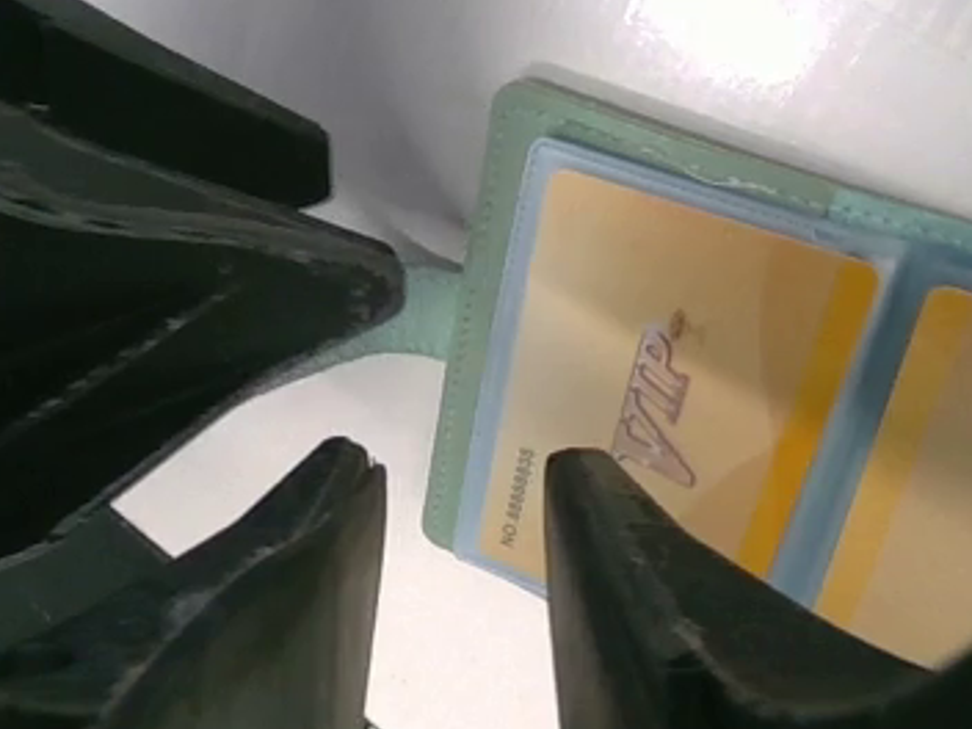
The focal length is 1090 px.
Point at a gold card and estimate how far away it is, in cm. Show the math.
Pixel: (691, 341)
Edge pixels: (512, 363), (816, 455)
Span in pixels = sqrt((816 - 512)**2 + (455 - 363)**2) = 318 px
True span ~ 5.6 cm
Depth = focal length * true span / span in pixels = 1090 * 5.6 / 318 = 19.2 cm
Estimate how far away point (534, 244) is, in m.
0.192
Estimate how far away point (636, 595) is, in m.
0.087
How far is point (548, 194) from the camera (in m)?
0.187
